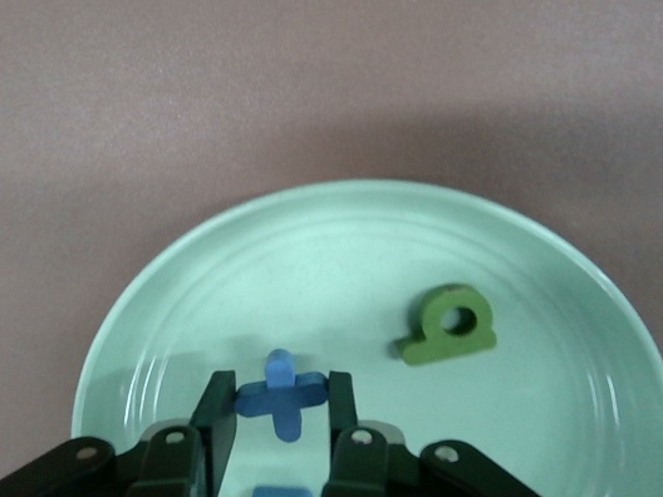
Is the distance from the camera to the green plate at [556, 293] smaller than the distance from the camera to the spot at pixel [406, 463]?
no
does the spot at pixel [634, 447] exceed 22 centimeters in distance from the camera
no
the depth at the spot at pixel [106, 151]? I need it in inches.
Around 6.7 inches.
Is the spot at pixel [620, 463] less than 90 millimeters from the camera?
no
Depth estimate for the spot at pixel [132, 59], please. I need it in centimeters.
I'd estimate 16.3 centimeters.
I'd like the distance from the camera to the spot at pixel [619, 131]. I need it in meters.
Looks like 0.166 meters.
